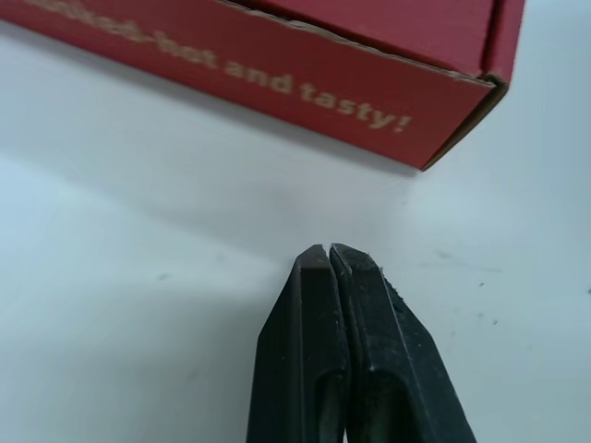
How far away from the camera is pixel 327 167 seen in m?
0.116

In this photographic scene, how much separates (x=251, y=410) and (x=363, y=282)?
0.100ft

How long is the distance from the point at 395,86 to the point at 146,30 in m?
0.069

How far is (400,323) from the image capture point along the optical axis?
64 millimetres

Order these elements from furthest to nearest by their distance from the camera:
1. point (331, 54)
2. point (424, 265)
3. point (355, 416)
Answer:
point (424, 265) > point (331, 54) > point (355, 416)

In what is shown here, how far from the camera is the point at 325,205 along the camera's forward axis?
0.367 feet

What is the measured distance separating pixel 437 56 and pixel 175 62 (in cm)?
7.5

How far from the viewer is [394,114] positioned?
3.76 inches

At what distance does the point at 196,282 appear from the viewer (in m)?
0.100

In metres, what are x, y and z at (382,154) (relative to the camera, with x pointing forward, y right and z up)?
(0.117, 0.027, 0.021)

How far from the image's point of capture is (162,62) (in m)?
0.111

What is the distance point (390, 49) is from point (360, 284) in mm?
50

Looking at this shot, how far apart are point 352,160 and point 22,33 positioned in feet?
0.379

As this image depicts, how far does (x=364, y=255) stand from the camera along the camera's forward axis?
80mm

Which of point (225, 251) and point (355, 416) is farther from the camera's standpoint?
point (225, 251)

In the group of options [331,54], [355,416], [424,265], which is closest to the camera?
[355,416]

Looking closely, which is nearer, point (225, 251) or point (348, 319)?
point (348, 319)

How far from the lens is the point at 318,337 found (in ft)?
0.199

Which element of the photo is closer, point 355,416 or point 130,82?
point 355,416

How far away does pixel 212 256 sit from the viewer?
0.103 m

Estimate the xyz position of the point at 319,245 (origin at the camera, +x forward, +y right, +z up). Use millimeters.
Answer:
(88, 5, -6)

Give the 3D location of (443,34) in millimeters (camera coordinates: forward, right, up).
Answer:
(80, 32, 41)
